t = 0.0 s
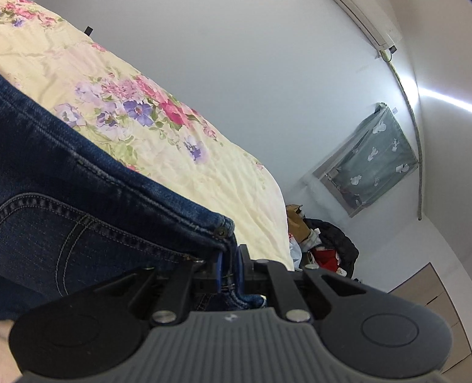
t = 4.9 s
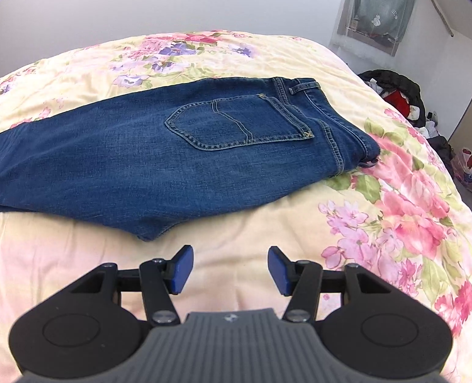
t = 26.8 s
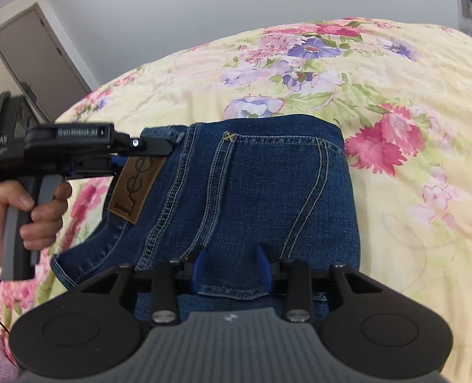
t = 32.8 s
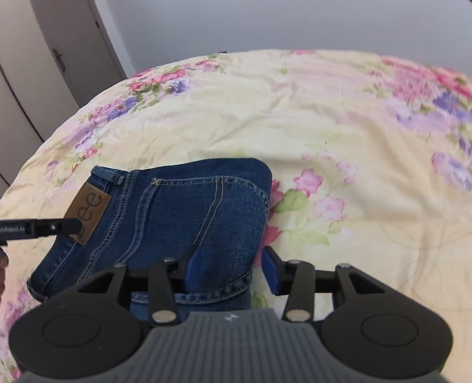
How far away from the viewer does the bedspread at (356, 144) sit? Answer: 258mm from the camera.
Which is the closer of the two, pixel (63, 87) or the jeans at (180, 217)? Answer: The jeans at (180, 217).
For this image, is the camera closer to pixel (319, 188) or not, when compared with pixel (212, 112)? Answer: Yes
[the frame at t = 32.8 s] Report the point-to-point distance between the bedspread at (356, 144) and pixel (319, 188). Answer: Roughly 90mm in a straight line.
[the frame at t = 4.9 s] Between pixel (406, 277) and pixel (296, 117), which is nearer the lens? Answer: Pixel (406, 277), by the look of it.
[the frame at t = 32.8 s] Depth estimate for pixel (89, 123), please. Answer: Estimated at 535mm.
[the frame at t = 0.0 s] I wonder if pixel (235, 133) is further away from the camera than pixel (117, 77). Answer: Yes
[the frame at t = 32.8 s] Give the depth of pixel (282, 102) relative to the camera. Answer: Its depth is about 363mm.
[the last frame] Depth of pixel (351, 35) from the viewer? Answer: Approximately 1145mm.
